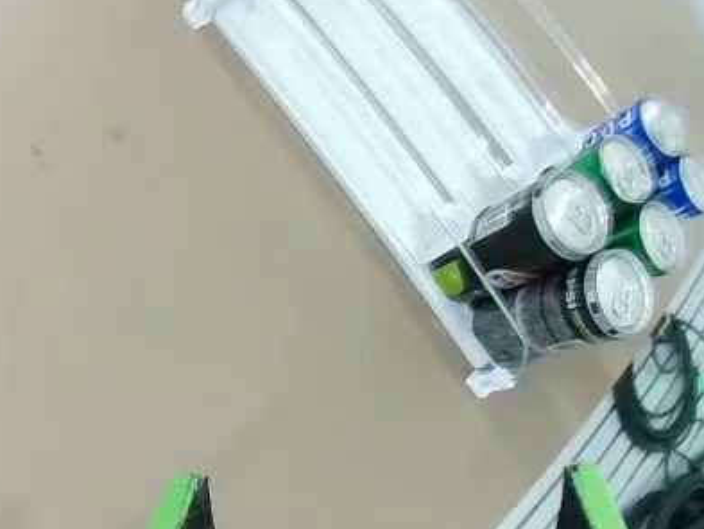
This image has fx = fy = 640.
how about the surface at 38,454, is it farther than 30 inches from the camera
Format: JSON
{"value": false}
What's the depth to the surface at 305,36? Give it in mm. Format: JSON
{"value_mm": 508}
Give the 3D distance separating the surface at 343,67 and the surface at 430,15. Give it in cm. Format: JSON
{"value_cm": 12.3}
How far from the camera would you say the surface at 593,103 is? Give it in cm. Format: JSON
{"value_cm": 64.3}
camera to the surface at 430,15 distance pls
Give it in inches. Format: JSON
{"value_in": 22.6}
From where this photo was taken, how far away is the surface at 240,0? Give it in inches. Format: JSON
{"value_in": 19.5}
